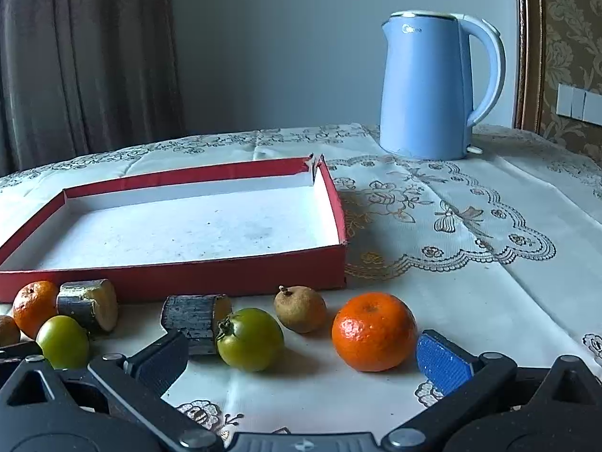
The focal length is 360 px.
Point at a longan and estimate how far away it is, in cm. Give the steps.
Location: (300, 309)
Edge pixels: (275, 309), (326, 309)
Apparent size = 326 - 275 = 51 px
True size ≈ 3.0 cm
Distance from the camera = focal length · true size / apparent size = 360 · 3.0 / 51 = 21.2 cm
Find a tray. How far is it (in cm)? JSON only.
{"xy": [164, 277], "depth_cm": 21.8}
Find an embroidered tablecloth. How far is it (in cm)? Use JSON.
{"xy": [520, 275], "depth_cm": 24.2}
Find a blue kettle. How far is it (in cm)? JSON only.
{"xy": [437, 89], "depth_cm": 45.1}
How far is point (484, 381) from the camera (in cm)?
7.5
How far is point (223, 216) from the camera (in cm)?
34.1
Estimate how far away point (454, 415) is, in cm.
6.3
